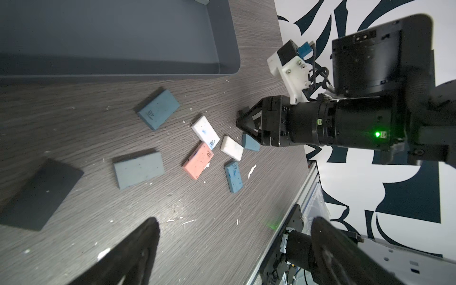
### Pushing a blind up over this picture from the bottom, which disappears first: the dark grey eraser @ (135, 170) or the white eraser @ (201, 127)?
1: the dark grey eraser 2: the white eraser
1

### Which half, bottom or top, does the blue eraser @ (157, 111) occupy after the frame is given a three-quarter turn clockwise?
1: top 2: bottom
2

